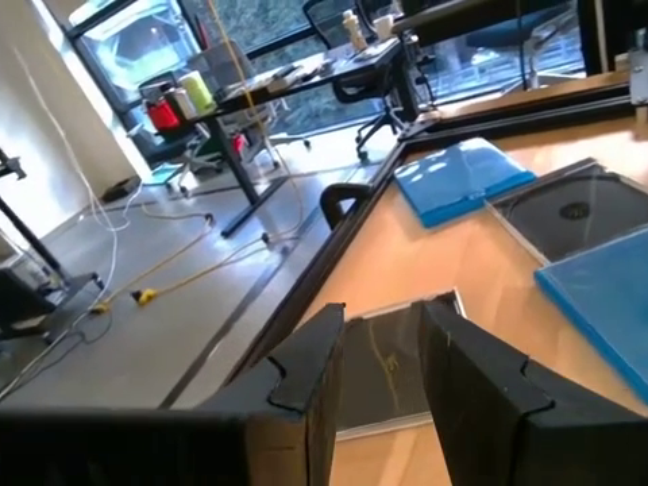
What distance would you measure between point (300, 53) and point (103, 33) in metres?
2.172

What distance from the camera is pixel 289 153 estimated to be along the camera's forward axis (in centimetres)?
400.7

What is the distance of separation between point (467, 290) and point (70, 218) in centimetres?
482.8

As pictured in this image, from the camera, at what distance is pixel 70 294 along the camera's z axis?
119.49 inches

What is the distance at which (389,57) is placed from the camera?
1928 mm

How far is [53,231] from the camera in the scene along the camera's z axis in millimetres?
4251

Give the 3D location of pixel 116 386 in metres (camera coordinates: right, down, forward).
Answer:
(-0.988, 0.686, 2.078)

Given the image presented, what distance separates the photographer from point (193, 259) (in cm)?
297.7

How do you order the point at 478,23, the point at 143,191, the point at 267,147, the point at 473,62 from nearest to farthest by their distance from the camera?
1. the point at 478,23
2. the point at 473,62
3. the point at 267,147
4. the point at 143,191

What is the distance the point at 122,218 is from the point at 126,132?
1030mm

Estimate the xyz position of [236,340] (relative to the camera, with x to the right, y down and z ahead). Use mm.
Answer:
(-400, 451, 2013)

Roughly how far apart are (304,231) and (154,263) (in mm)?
1218

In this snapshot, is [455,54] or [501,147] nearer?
[501,147]

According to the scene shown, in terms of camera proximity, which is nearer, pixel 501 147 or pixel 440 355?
pixel 440 355

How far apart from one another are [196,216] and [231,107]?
1.512 metres

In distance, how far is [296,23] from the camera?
336.4 cm

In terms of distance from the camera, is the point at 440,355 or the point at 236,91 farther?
the point at 236,91

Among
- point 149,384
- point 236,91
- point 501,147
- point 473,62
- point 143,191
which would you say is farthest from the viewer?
point 143,191

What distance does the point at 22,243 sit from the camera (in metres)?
3.414

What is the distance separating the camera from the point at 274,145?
4.078 metres

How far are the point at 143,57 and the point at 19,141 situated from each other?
1375mm

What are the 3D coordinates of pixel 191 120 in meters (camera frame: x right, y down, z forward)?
(-0.758, -0.697, 2.506)

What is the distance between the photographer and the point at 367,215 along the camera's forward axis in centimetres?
58.4
